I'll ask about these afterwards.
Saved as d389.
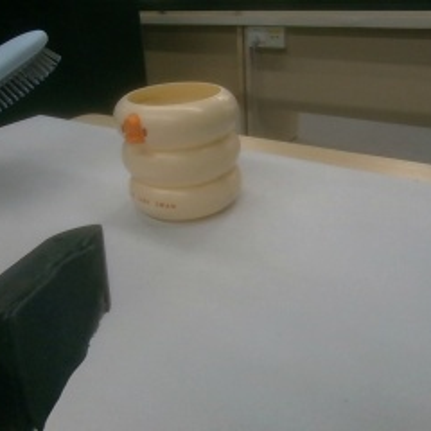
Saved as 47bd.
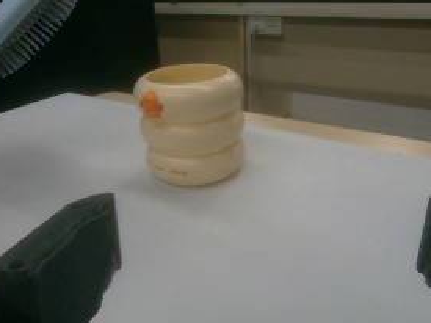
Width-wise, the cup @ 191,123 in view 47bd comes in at 96 millimetres.
